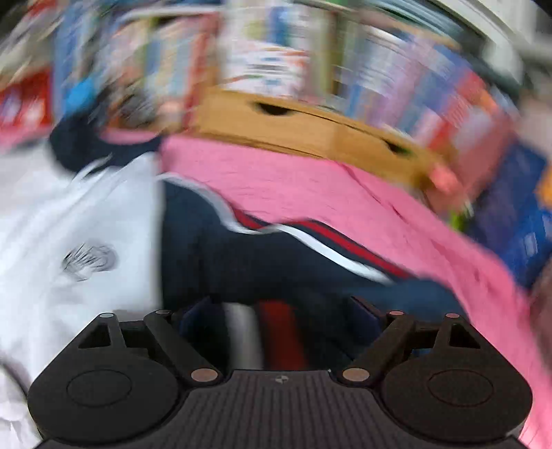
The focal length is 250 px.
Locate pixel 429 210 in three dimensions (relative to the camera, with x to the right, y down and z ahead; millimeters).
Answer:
(227, -41, 352)

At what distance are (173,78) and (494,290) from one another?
23.56 inches

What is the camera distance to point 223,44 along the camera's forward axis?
35.4 centimetres

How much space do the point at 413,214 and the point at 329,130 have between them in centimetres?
19.4

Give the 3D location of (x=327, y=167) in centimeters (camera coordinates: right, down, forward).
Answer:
(7.6, -11.6, 41.7)

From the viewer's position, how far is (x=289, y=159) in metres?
0.40

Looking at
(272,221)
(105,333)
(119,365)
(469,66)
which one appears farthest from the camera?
(469,66)

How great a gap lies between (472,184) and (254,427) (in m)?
0.42

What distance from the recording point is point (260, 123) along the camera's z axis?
39.6 centimetres

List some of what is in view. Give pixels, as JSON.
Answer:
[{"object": "striped navy cuff", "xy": [272, 331]}, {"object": "sleeve", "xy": [310, 255]}]

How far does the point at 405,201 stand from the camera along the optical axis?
0.36 metres

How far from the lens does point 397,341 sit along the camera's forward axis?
6.8 cm

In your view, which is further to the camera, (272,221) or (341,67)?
(341,67)

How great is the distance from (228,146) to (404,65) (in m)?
0.34

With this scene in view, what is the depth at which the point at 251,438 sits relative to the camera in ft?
0.12

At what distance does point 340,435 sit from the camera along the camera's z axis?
0.117 ft

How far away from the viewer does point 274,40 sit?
1.200ft

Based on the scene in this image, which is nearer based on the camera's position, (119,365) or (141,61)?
(119,365)
